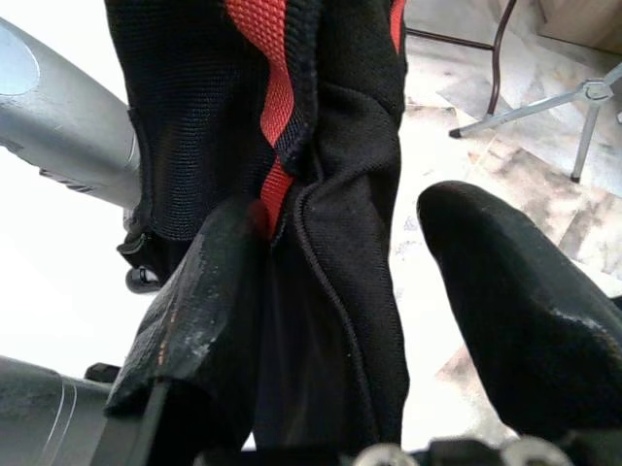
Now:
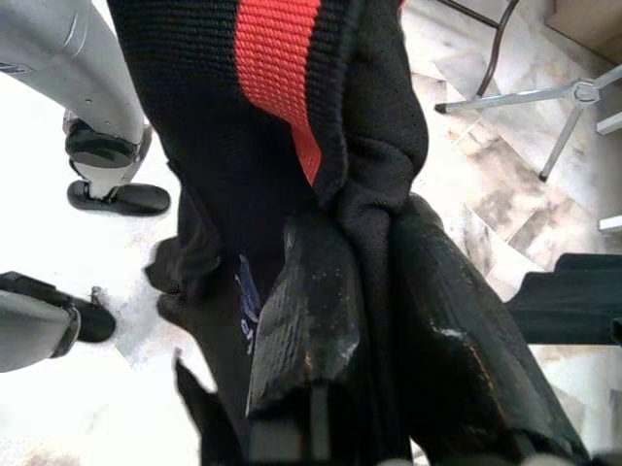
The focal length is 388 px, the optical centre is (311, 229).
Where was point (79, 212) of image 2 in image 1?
[137, 295]
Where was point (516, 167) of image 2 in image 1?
[544, 174]
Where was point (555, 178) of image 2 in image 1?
[588, 176]
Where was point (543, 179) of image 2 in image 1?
[576, 180]
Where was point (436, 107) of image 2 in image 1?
[451, 133]
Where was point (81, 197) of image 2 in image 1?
[138, 282]
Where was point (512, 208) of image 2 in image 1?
[550, 215]
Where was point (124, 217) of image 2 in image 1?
hidden
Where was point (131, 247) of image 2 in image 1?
hidden
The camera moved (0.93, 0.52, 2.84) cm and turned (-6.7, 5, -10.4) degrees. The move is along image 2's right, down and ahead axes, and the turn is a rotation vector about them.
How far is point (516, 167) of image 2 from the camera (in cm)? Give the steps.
Same point in image 1: (544, 174)
Lens distortion: small
With the camera's turn undone = (544, 174) rotated by (6.7, -5, 10.4) degrees = (513, 170)
Shift in x = 513 - 516 = -3 px, too small to triangulate
Estimated depth ≈ 117.2 cm
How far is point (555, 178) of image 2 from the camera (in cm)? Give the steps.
Same point in image 1: (588, 176)
Lens distortion: small
With the camera's turn undone = (588, 176) rotated by (6.7, -5, 10.4) degrees = (552, 180)
Shift in x = 552 - 555 = -3 px, too small to triangulate
Estimated depth ≈ 122.2 cm
